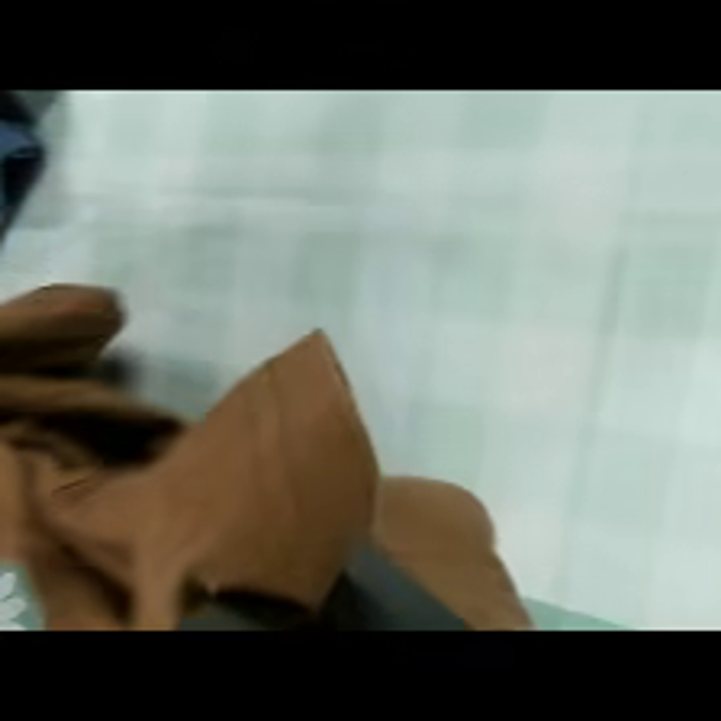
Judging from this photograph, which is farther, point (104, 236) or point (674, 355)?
point (104, 236)

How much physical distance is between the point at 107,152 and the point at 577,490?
344mm

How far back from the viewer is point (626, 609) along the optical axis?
30.4 centimetres

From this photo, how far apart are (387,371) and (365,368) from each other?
0.041ft

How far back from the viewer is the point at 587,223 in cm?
31.2

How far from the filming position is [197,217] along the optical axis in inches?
16.75

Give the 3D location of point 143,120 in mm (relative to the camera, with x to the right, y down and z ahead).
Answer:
(-103, -169, 447)

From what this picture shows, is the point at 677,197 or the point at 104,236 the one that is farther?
the point at 104,236

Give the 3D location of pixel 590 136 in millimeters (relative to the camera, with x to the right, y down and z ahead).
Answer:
(117, -111, 311)

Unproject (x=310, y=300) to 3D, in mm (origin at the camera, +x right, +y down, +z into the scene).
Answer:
(-1, -52, 386)

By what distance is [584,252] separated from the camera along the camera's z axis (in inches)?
12.32

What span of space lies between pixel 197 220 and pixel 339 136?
0.099 metres

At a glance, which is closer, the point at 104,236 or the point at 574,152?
the point at 574,152

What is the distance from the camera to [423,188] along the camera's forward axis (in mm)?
351

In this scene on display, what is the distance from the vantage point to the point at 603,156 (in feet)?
1.012

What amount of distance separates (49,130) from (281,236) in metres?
0.207

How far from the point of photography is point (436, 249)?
1.142 feet

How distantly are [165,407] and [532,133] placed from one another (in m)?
0.249

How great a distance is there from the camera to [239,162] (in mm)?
408

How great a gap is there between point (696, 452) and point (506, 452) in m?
0.076

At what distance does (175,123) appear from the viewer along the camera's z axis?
433mm
